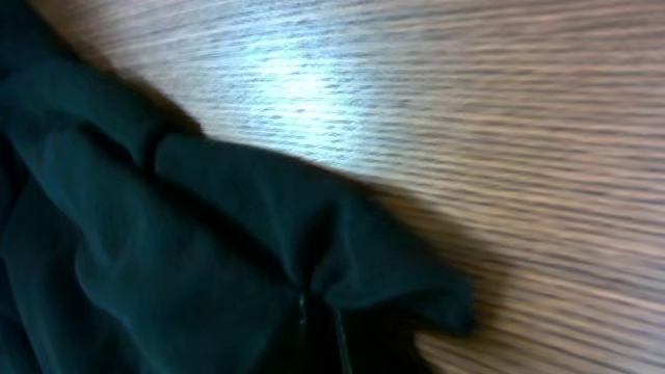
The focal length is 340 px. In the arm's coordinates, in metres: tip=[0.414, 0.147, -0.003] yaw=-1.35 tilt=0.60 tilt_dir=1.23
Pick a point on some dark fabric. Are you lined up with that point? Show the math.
Dark fabric: at (202, 259)
Spot straight below the gripper: (328, 309)
Gap right in the picture ≈ -0.049 m
Gap up in the picture ≈ 0.007 m
Picture right, in the arm's axes = (cos(yaw), sin(yaw)) = (cos(-1.35), sin(-1.35)) = (0.219, -0.976)
Picture up, in the arm's axes = (-sin(yaw), cos(yaw)) = (0.976, 0.219)
Move = gap right * picture right + gap up * picture up = -0.049 * (0.219, -0.976) + 0.007 * (0.976, 0.219) = (-0.004, 0.049) m
Target = tip + move = (0.414, 0.147) + (-0.004, 0.049) = (0.410, 0.196) m
Length of the move = sqrt((-0.004)^2 + 0.049^2) = 0.049 m
Lined up (within 0.02 m)? 0.049 >= 0.02, so no
